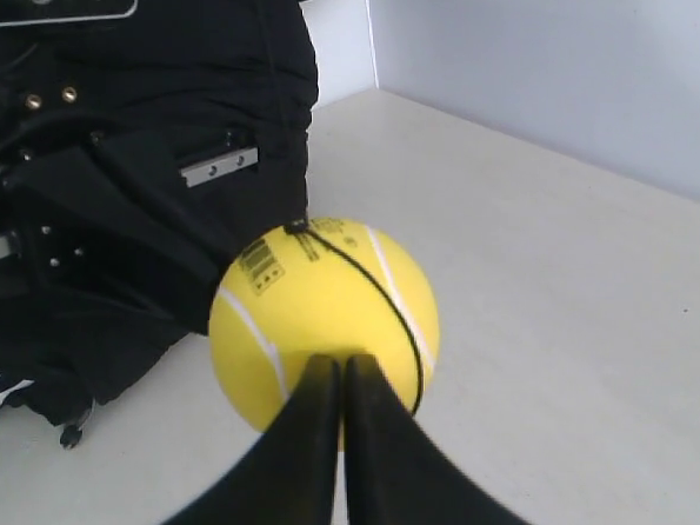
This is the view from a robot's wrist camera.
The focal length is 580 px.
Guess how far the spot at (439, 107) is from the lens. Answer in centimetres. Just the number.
94.2
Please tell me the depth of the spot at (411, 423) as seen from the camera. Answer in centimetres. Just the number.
8.9
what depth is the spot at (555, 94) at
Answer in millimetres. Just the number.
700
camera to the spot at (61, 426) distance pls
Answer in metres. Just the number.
0.472
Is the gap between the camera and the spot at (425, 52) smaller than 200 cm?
Yes
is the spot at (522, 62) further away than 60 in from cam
No
